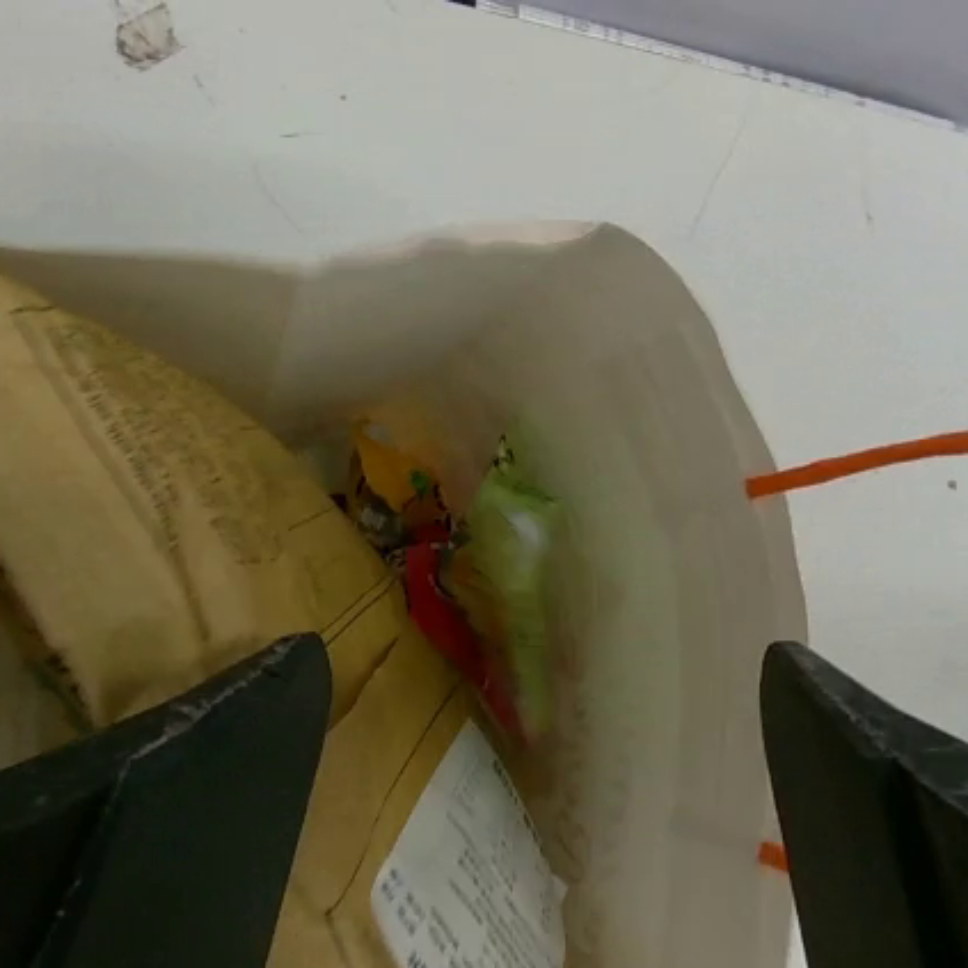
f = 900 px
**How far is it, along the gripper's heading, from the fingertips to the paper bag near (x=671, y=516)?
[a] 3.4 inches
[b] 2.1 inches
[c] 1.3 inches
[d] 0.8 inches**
[b] 2.1 inches

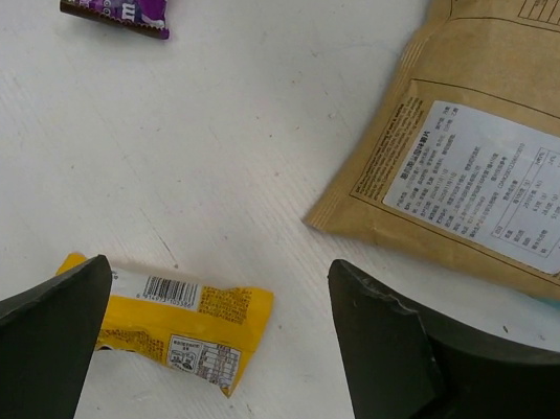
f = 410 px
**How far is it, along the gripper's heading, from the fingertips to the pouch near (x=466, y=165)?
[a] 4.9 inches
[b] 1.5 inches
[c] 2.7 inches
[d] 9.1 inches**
[c] 2.7 inches

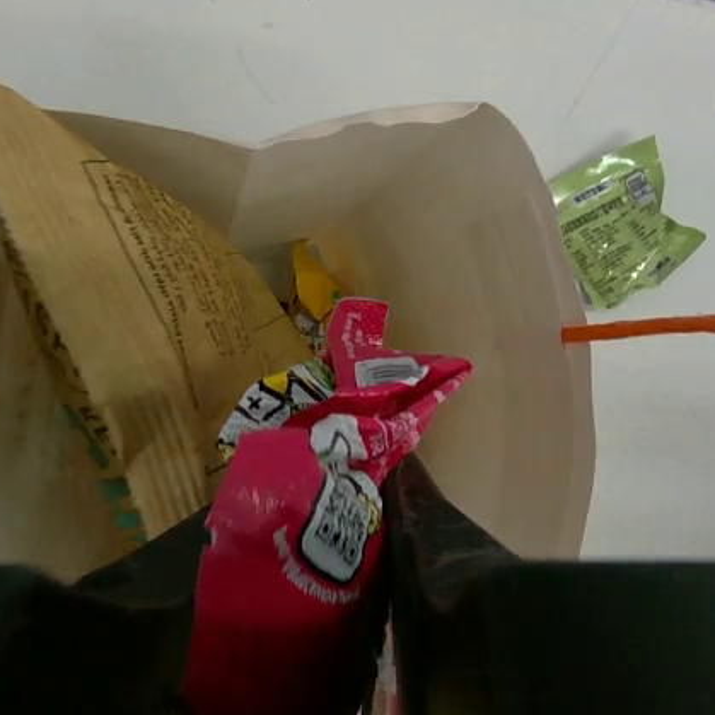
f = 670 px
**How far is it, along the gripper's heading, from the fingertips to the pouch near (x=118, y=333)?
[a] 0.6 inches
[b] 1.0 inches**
[a] 0.6 inches

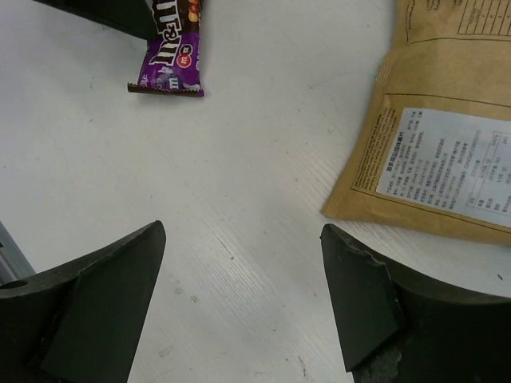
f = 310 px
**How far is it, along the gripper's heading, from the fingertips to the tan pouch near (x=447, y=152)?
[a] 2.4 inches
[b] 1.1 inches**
[a] 2.4 inches

